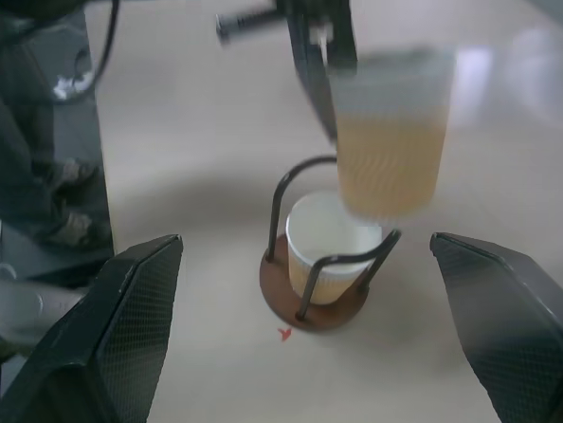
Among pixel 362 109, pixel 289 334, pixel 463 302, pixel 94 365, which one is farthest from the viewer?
pixel 289 334

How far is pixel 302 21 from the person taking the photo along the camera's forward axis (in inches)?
7.69

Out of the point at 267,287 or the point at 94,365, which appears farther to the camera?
the point at 267,287

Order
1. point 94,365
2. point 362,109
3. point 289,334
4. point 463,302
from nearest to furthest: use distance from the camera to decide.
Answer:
point 94,365, point 463,302, point 362,109, point 289,334

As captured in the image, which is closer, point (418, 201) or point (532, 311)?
point (532, 311)

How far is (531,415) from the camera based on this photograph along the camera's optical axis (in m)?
0.07

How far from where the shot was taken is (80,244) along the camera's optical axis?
1114 mm

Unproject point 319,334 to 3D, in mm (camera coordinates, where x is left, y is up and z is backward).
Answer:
(-34, -110, -336)

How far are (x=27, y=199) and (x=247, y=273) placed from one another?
883 mm

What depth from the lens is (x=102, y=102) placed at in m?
0.48

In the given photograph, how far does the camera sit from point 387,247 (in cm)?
25.3

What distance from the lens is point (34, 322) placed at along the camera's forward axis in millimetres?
442

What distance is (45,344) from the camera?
0.191ft

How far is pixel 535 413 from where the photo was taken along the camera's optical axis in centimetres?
6.5

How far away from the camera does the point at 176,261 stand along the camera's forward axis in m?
0.10

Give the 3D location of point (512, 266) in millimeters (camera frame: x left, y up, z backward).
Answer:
(-45, -11, -73)

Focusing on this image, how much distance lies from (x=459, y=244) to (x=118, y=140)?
44.1 cm

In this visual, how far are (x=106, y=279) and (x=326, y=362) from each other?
28.8cm

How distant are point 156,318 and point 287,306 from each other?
10.71 inches

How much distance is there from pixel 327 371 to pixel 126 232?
237 millimetres

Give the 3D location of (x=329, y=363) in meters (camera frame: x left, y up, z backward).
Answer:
(-0.041, -0.131, -0.323)

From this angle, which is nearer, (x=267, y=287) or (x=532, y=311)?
(x=532, y=311)

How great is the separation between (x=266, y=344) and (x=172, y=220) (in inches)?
6.30
